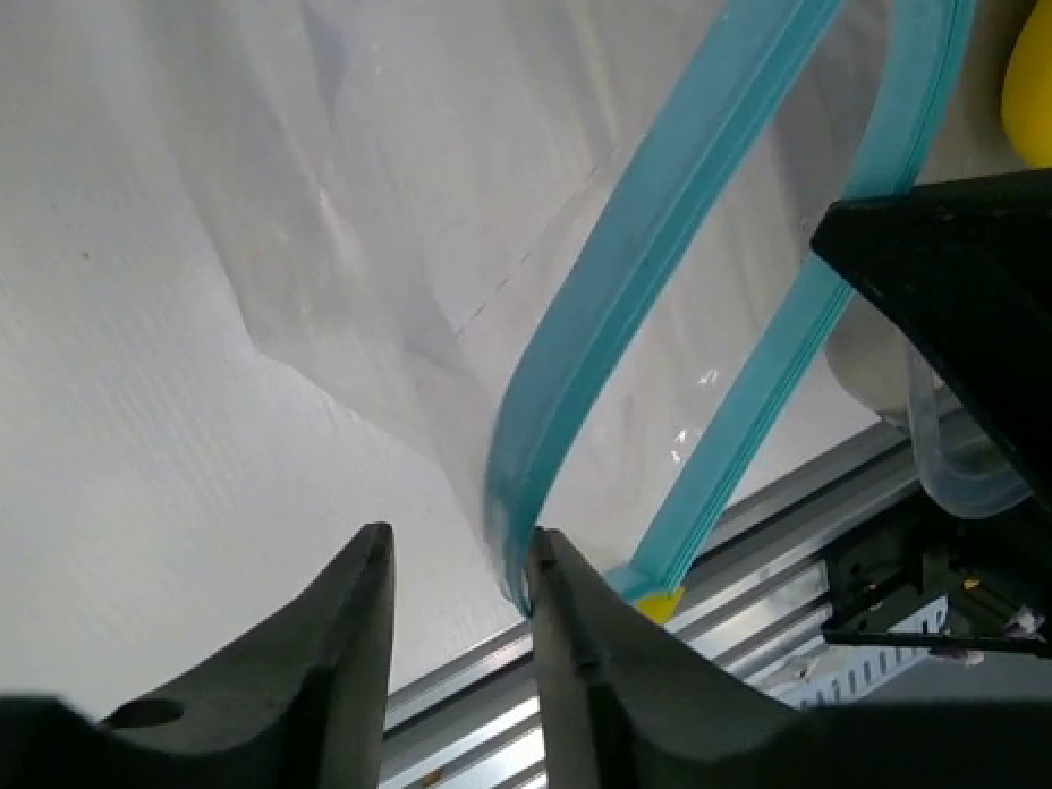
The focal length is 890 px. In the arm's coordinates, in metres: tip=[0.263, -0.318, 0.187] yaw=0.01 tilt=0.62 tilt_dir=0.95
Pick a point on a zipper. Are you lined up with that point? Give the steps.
Zipper: pixel (656, 243)
Going straight down, the gripper lands at: (272, 310)
Gap right in the picture ~ 0.029 m
Gap up in the picture ~ 0.051 m
Picture right, in the arm's axes = (cos(yaw), sin(yaw)) = (cos(0.01), sin(0.01)) = (1.000, 0.010)
Picture up, in the arm's axes = (-sin(yaw), cos(yaw)) = (-0.010, 1.000)
Move = gap right * picture right + gap up * picture up = 0.029 * (1.000, 0.010) + 0.051 * (-0.010, 1.000) = (0.028, 0.051) m
Target = tip + move = (0.263, -0.318) + (0.028, 0.051) = (0.291, -0.267) m
Length of the move = sqrt(0.028**2 + 0.051**2) = 0.058 m
Lined up (within 0.02 m)? 0.058 >= 0.02, so no
